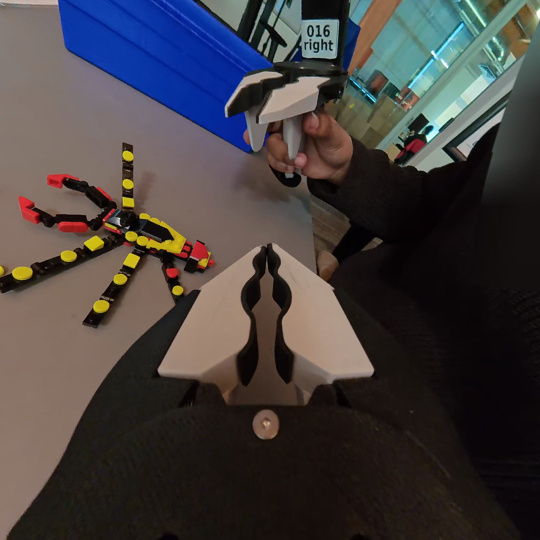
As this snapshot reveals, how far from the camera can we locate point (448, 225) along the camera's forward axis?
9.71 inches

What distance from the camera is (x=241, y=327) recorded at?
7.9 centimetres

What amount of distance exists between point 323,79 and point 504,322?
244mm

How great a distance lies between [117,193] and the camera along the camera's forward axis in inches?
8.23

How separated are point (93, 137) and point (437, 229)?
1.271 feet

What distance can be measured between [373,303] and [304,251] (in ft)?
0.375

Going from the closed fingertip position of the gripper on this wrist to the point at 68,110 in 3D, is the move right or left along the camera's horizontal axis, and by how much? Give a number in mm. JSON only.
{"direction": "left", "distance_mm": 209}

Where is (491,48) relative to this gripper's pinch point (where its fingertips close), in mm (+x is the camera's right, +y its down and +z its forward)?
(3023, -3008, 2939)

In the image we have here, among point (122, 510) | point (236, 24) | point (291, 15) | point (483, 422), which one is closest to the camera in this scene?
point (122, 510)

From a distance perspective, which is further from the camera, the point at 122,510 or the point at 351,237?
the point at 351,237

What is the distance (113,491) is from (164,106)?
441 millimetres

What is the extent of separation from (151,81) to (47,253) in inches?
12.05

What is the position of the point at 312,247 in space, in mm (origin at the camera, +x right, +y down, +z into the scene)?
(65, -34, 343)

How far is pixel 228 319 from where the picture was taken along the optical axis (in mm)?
82

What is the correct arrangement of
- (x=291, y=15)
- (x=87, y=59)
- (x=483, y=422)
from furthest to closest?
1. (x=291, y=15)
2. (x=87, y=59)
3. (x=483, y=422)

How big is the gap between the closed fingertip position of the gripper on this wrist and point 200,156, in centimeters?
24.3

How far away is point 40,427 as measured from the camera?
110 mm

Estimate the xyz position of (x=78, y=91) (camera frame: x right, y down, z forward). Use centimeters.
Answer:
(-22.0, -20.5, 26.0)

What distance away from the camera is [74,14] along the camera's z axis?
10.47 inches

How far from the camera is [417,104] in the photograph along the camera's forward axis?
3065mm

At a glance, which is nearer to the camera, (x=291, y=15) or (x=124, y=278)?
(x=124, y=278)

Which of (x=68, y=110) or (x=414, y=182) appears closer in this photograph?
(x=68, y=110)

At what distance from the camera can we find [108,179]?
21.4cm

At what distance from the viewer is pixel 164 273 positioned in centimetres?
18.6

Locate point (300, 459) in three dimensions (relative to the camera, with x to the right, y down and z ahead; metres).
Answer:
(0.006, 0.038, 0.045)

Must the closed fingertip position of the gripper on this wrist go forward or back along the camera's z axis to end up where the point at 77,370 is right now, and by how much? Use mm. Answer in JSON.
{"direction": "back", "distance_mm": 25}

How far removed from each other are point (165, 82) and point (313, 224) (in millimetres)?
1739
